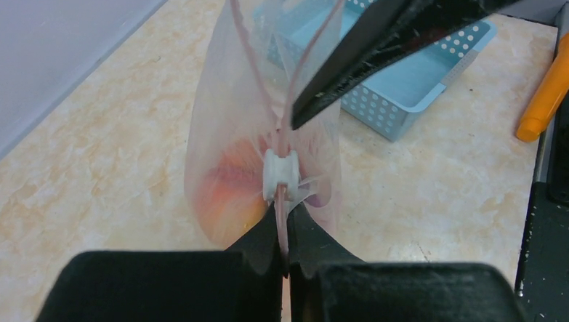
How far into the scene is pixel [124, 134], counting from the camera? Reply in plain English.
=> Pixel [124, 134] lies at roughly 48.7 centimeters from the camera.
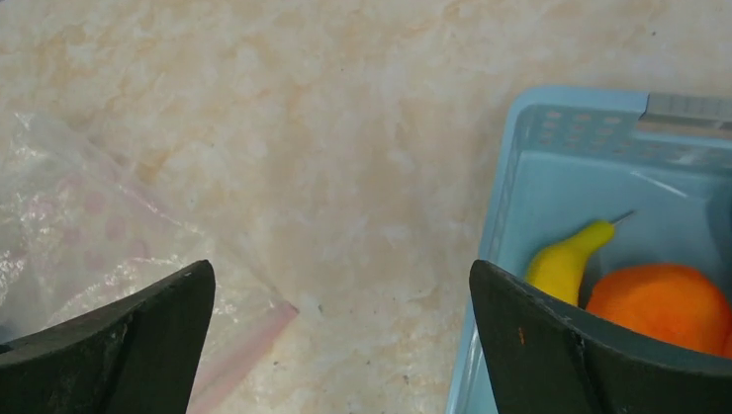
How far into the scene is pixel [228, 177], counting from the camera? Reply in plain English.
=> Pixel [228, 177] lies at roughly 38.2 centimeters from the camera.
